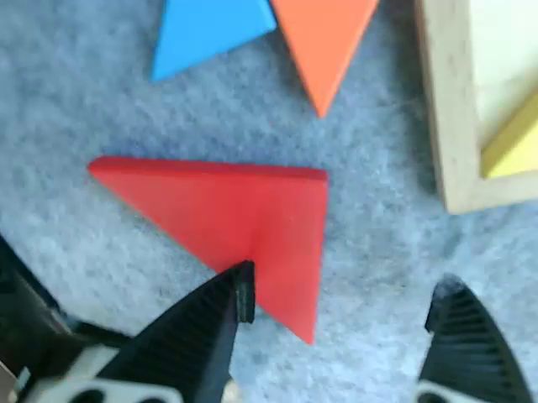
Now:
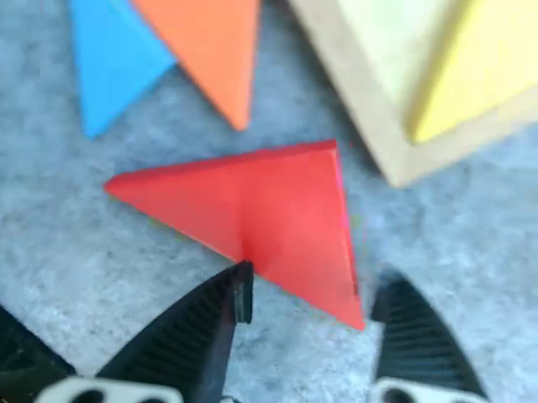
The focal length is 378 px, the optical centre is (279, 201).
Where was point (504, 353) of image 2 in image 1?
hidden
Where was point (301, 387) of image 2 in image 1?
[285, 366]
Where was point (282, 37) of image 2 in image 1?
[389, 33]
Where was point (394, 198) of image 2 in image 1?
[437, 219]
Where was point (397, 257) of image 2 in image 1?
[417, 272]
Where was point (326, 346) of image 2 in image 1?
[319, 336]
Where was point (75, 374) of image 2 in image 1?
[59, 310]
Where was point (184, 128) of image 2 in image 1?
[254, 99]
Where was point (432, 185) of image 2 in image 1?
[477, 216]
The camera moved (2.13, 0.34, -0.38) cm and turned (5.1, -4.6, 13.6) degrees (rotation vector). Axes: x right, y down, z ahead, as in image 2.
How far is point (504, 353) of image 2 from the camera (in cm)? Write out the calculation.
In image 1: hidden, so can't triangulate
Depth ~ 13.5 cm
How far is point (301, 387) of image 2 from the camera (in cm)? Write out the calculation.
In image 1: (285, 366)
Lens distortion: small
With the camera's turn undone = (285, 366) rotated by (-5.1, 4.6, -13.6) degrees = (361, 399)
Disparity in x = 361 - 301 = 60 px
Pixels from centre = 361 - 279 = 82 px
Depth = (focal length * move right - pixels from centre * move ahead) / disparity = (378 * 2.13 - 82 * (-0.38)) / 60 = (805.14 - (-31.16)) / 60 = 836.3 / 60 = 13.9 cm
